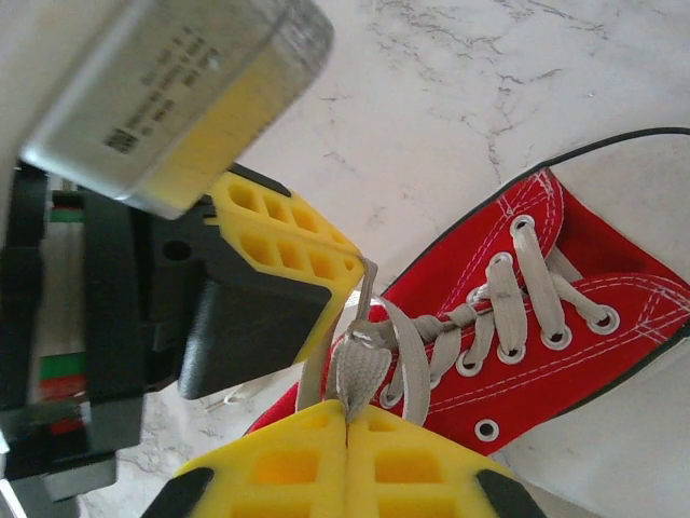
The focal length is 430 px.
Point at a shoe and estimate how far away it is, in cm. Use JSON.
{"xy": [542, 301], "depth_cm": 14.4}
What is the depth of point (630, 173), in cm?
18.5
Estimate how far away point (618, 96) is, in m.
0.196
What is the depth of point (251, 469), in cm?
6.7
